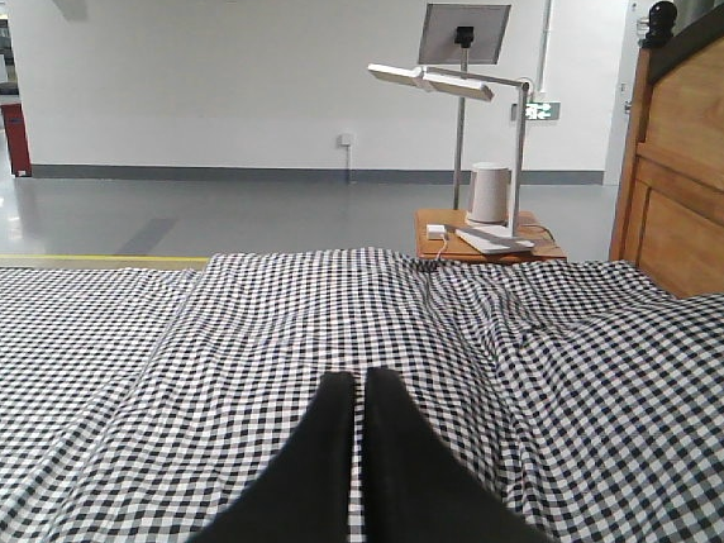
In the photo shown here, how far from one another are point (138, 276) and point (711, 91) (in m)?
1.268

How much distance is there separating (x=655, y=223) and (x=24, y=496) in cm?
126.1

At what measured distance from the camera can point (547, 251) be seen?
5.507 feet

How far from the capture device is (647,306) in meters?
0.954

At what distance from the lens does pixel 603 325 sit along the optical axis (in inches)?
36.82

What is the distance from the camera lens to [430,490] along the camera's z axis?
0.077 m

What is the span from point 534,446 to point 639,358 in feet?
0.588

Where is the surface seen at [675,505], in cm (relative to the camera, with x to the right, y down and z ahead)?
(31.6, 23.7, 64.6)

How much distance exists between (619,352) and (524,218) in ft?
3.754

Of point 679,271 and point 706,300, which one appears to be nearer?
point 706,300

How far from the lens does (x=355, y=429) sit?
102 millimetres

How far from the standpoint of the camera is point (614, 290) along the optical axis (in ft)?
4.334

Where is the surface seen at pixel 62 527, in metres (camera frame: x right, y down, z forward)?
(-0.301, 0.257, 0.640)

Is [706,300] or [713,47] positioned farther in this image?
[713,47]

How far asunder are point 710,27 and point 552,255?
675mm

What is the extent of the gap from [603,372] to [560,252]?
0.869m

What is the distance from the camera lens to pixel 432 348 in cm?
98.7

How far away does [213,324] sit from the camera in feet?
3.635

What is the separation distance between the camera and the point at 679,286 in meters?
1.270

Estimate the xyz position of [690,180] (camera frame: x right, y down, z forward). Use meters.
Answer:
(0.628, -0.175, 1.211)

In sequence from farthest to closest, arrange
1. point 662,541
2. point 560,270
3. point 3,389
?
point 560,270, point 3,389, point 662,541

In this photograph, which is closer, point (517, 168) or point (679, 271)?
point (679, 271)

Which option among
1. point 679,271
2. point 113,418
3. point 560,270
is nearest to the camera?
point 113,418
